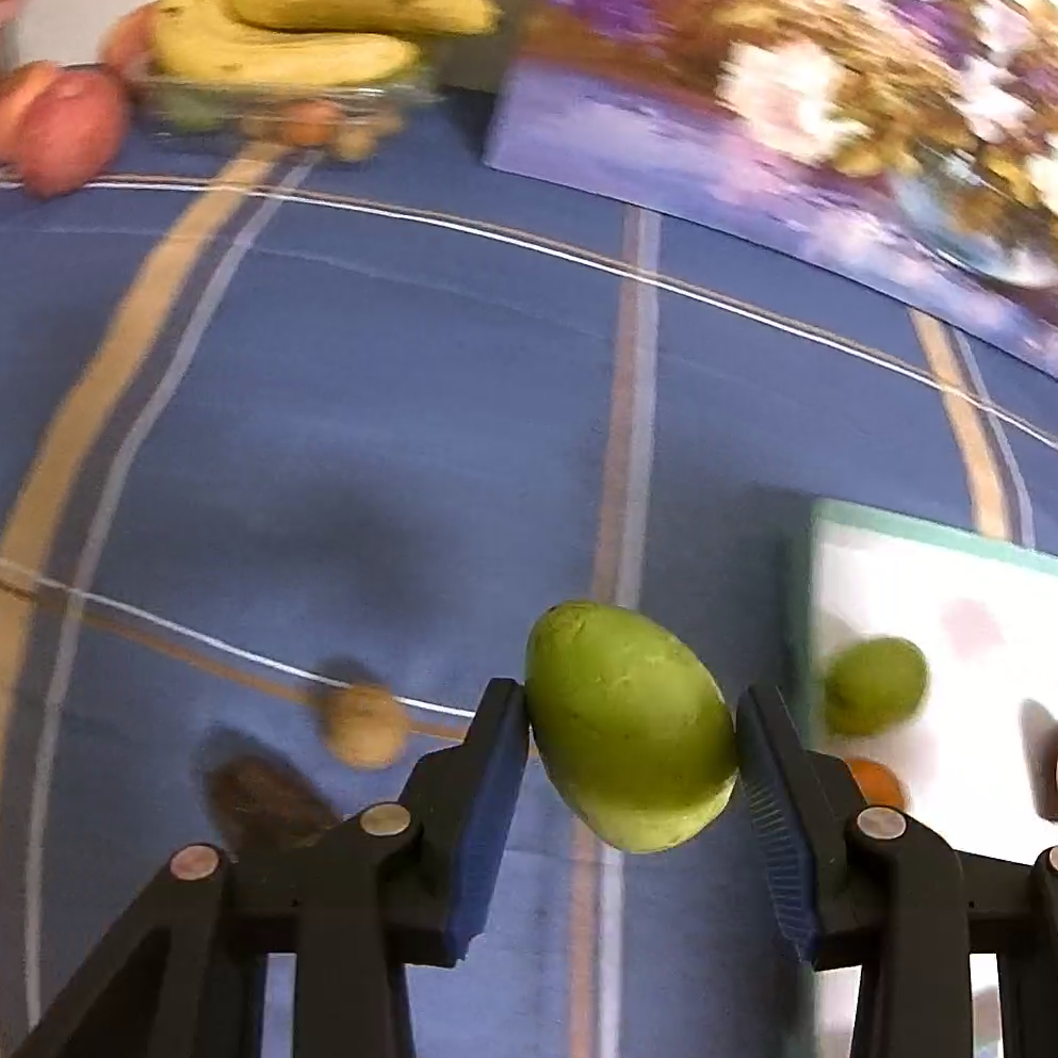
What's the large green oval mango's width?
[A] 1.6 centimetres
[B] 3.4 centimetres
[B] 3.4 centimetres
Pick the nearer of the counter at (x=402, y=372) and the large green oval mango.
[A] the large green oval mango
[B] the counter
[A] the large green oval mango
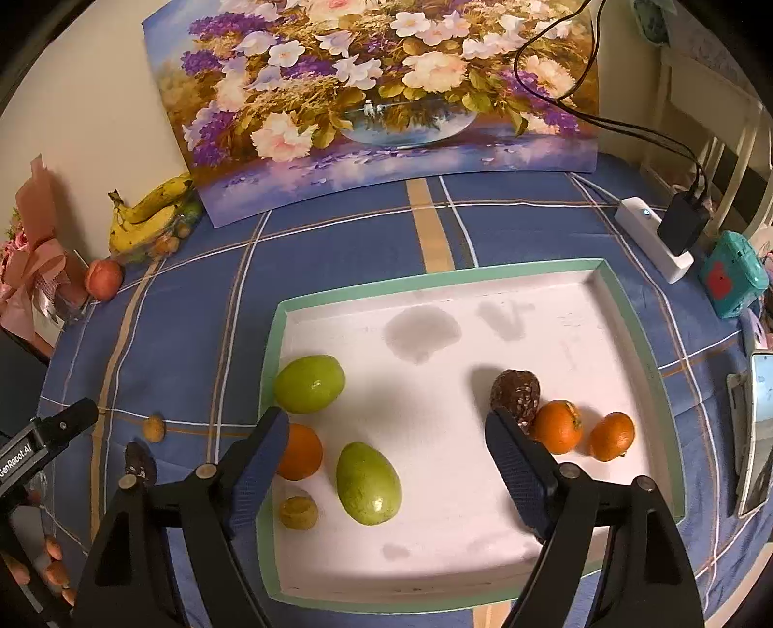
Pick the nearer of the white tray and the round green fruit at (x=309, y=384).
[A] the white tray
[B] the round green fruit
[B] the round green fruit
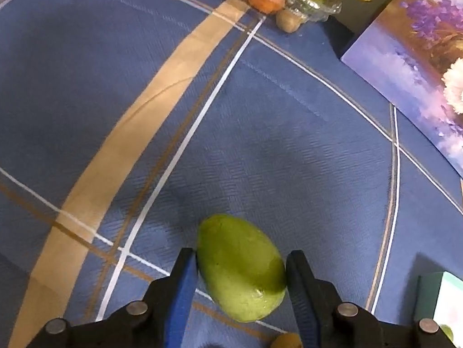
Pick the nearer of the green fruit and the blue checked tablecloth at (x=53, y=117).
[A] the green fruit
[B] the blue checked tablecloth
[A] the green fruit
